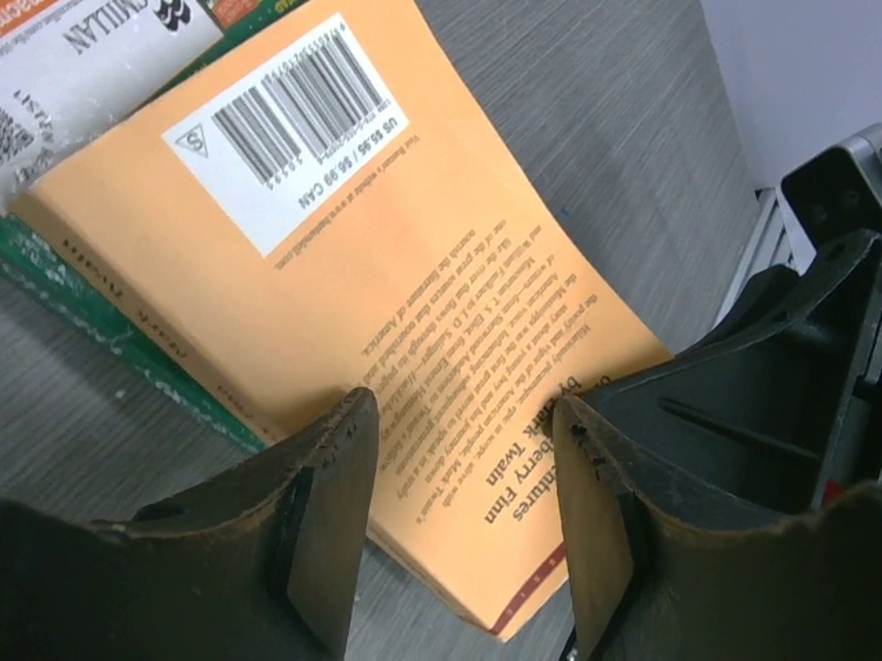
the green book at (18, 75) along-axis distance ahead of gripper - 31mm
range to the orange book at (306, 219) from gripper tips - 59mm
the green book at (18, 75) left-right relation to gripper - left
